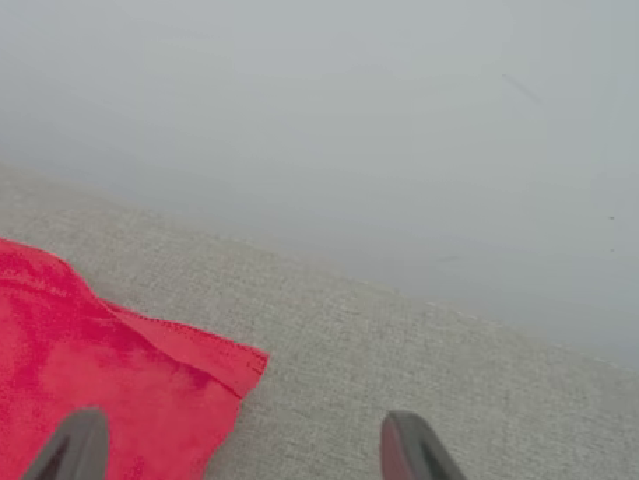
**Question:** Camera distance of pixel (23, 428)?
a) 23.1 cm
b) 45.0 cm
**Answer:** a

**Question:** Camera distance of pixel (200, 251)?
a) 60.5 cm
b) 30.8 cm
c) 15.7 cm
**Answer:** b

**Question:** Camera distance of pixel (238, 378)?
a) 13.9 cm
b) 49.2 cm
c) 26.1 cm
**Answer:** c

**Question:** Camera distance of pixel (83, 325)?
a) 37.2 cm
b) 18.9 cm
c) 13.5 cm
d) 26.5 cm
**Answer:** d

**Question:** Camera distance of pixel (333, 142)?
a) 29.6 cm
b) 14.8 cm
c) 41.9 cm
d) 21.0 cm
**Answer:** c

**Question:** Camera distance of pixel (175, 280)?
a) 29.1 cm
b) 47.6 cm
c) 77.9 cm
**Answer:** a

